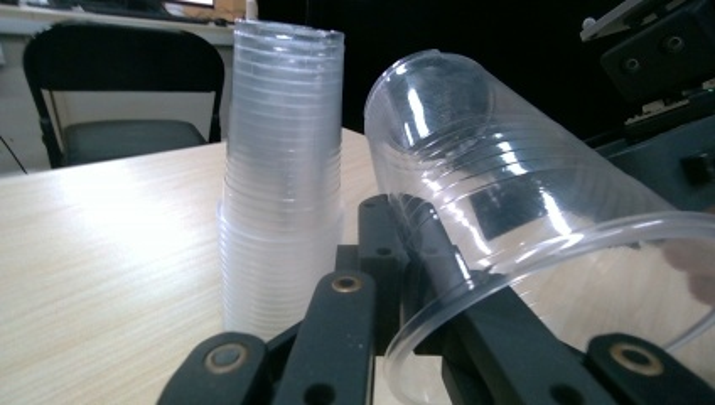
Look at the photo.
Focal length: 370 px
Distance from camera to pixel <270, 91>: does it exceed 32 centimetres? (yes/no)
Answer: no
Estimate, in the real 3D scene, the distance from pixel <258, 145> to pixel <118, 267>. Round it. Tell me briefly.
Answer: I'd say 20 centimetres.
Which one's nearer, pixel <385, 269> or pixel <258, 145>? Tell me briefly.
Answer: Pixel <385, 269>, I think.
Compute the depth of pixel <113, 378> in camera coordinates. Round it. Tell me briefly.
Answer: Somewhere near 20 centimetres.
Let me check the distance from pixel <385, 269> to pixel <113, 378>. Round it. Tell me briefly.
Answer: About 20 centimetres, straight-line.
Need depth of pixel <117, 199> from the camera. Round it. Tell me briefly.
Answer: I'd say 37 centimetres.
